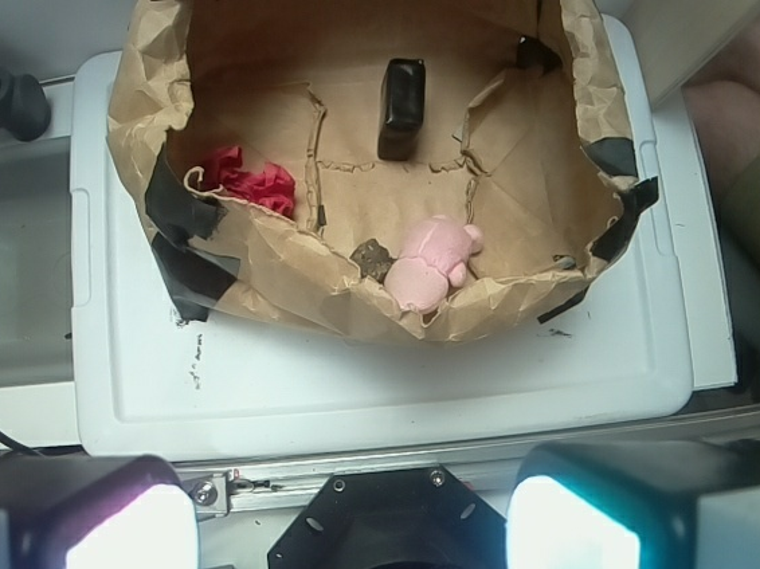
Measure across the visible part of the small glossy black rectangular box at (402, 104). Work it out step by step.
Actual size ≈ 6.0 cm
Opposite edges: (398, 161), (406, 60)
Size in pixels = √((406 - 398)² + (161 - 60)²) = 101 px
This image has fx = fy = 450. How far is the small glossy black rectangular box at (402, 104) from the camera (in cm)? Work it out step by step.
Distance from the camera = focal length × actual size / size in pixels = 450 × 6.0 / 101 = 26.7 cm
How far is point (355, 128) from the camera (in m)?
0.300
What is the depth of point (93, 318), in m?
0.291
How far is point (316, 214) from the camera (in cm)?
29.2
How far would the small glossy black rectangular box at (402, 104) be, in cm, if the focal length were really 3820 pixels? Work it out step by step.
Distance from the camera = focal length × actual size / size in pixels = 3820 × 6.0 / 101 = 226.9 cm
